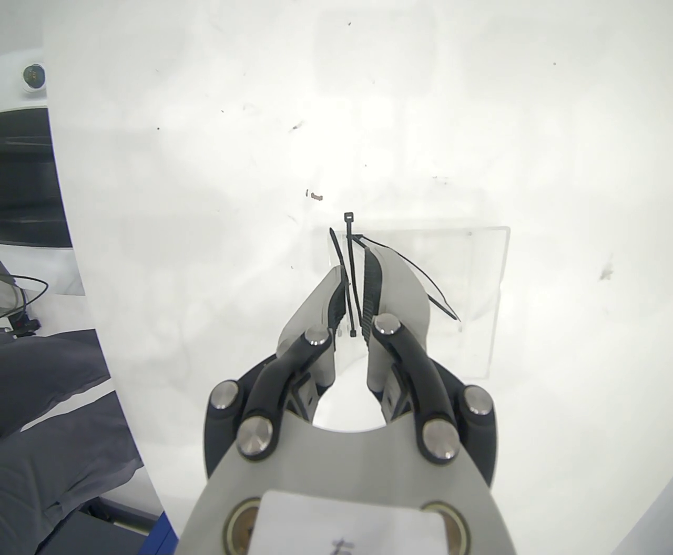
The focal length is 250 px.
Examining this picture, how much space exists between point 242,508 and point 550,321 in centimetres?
20.2

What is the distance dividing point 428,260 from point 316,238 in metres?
0.07

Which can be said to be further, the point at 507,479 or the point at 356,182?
the point at 507,479

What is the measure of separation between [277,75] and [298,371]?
0.16 meters

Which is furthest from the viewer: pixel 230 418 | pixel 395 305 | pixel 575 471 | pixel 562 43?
pixel 575 471

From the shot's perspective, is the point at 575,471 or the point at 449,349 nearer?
the point at 449,349

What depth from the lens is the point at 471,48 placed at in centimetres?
12.7

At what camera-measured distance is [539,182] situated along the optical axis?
5.65 inches

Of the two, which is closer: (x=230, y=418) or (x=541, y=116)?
(x=230, y=418)

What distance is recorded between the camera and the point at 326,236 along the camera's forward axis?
6.50 inches

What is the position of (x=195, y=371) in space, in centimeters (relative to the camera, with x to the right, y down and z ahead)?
(-12.2, 8.8, 20.9)

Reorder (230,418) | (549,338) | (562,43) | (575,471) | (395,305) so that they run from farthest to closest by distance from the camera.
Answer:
(575,471)
(549,338)
(562,43)
(395,305)
(230,418)

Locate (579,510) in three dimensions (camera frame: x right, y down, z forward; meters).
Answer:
(0.239, 0.242, 0.219)

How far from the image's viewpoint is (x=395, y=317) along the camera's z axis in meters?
0.09

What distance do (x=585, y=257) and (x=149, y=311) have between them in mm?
313

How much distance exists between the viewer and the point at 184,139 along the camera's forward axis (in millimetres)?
154

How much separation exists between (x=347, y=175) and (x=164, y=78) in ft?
0.42

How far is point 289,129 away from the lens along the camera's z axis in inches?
5.82

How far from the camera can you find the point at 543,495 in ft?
0.71

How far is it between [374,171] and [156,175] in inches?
5.65

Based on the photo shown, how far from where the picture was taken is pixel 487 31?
0.12 m

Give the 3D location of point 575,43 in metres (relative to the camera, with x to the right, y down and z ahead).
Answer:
(0.127, -0.122, 0.120)

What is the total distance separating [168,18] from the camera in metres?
0.13
